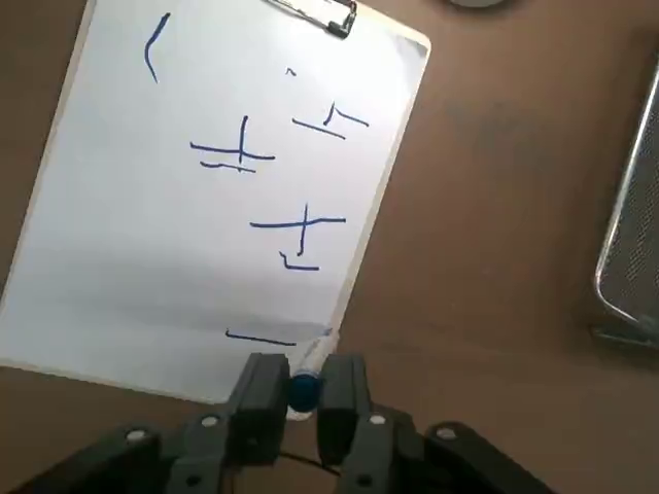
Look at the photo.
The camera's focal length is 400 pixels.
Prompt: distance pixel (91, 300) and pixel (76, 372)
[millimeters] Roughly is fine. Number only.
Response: 51

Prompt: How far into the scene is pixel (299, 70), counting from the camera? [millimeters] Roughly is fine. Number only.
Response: 276

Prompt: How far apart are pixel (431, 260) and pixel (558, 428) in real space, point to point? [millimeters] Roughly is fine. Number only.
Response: 215

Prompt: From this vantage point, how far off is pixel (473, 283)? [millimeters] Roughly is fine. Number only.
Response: 331

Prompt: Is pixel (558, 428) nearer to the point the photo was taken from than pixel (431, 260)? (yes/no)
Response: No.

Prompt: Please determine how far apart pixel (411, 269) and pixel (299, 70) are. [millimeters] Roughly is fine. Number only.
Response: 169

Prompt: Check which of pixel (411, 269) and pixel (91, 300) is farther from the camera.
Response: pixel (411, 269)

